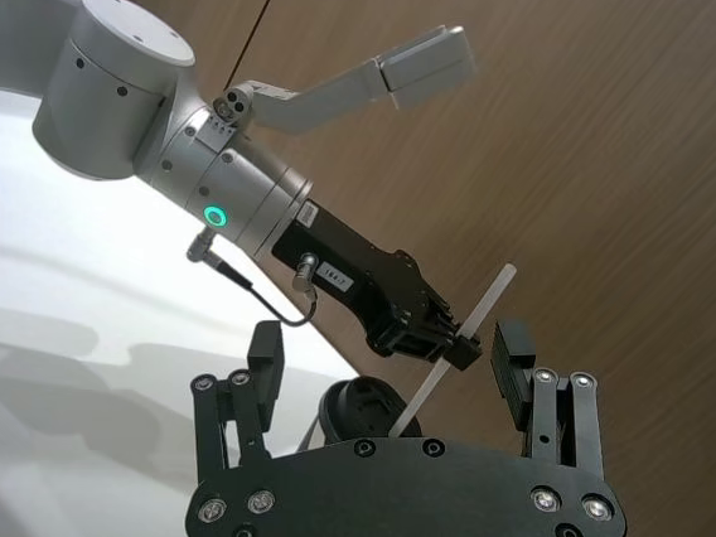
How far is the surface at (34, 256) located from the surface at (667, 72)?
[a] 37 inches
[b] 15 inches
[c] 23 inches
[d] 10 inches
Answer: c
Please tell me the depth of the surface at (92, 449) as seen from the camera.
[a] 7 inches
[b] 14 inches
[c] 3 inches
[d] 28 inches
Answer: b
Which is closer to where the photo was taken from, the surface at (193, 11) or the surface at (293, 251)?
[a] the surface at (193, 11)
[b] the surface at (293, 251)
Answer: b
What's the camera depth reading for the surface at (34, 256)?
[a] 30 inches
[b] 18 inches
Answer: b
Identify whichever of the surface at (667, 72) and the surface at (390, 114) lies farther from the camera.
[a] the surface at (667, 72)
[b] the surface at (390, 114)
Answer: b
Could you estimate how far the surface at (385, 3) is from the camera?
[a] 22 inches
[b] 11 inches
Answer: a
